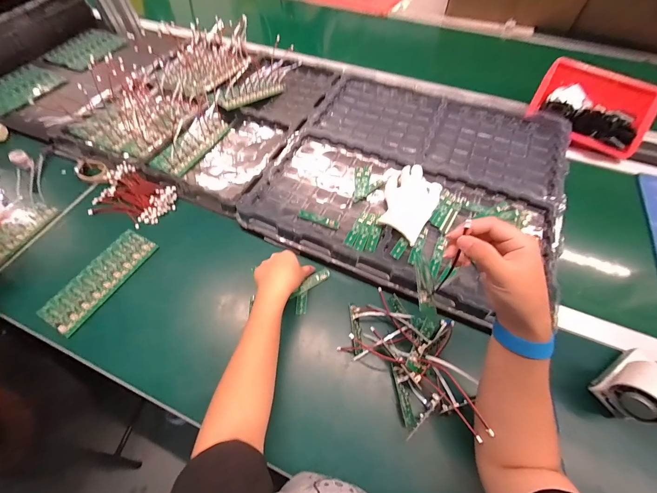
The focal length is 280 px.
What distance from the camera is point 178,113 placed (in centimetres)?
71.8

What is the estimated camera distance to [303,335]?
0.474 metres

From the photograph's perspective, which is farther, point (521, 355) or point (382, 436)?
point (382, 436)

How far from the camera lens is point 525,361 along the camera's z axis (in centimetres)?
28.3

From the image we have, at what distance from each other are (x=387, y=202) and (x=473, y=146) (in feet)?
0.901

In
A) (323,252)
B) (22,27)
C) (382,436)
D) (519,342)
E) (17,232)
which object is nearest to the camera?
(519,342)

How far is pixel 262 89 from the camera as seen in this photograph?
0.770 metres

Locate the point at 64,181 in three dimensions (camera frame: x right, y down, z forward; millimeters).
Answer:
(-600, -149, 642)

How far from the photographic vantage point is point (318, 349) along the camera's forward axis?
459 millimetres

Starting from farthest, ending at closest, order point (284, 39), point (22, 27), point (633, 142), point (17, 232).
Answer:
point (284, 39), point (22, 27), point (633, 142), point (17, 232)

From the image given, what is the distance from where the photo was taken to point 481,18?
40.10 inches

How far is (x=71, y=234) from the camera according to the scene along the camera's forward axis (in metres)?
0.596

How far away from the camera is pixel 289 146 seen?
619mm

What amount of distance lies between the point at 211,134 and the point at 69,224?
0.363 meters

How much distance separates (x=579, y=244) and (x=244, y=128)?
4.539 ft

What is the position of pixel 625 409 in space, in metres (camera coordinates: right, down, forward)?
(0.382, 0.209, 0.364)

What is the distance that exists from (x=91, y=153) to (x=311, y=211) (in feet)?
1.783

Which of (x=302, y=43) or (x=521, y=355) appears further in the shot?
(x=302, y=43)

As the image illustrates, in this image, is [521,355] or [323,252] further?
[323,252]

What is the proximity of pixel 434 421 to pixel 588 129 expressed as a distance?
77.5 cm

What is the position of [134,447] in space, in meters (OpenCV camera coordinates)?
(-0.649, 0.671, 0.946)

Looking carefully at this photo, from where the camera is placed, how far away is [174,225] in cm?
58.2

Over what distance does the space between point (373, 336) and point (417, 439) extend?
0.146 m
